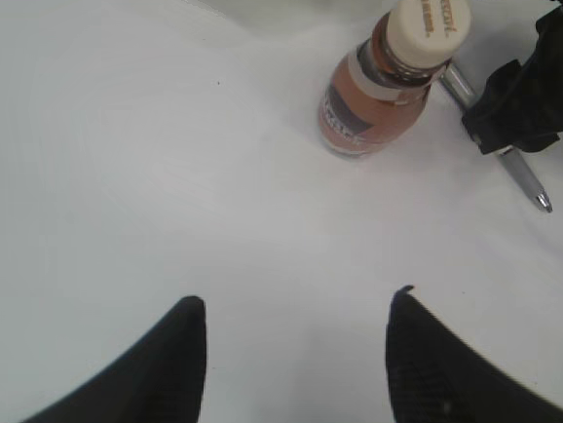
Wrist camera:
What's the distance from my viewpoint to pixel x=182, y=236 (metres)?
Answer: 0.347 meters
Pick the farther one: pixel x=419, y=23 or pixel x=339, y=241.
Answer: pixel x=339, y=241
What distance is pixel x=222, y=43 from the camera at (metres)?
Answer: 0.356 meters
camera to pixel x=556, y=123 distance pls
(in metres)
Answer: 0.272 meters
